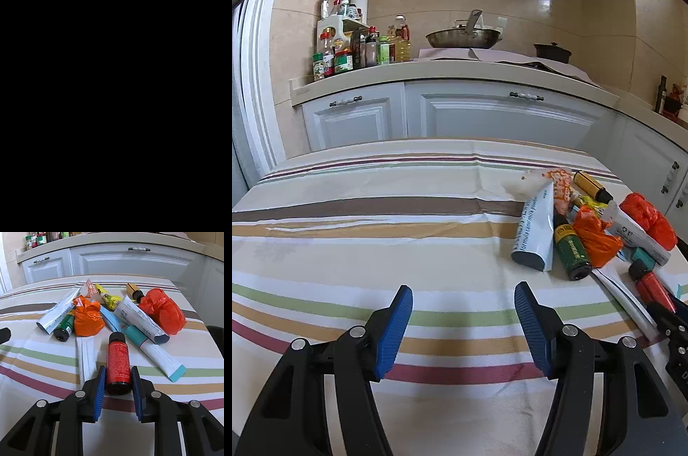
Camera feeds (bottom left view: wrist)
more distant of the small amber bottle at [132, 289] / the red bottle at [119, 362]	the small amber bottle
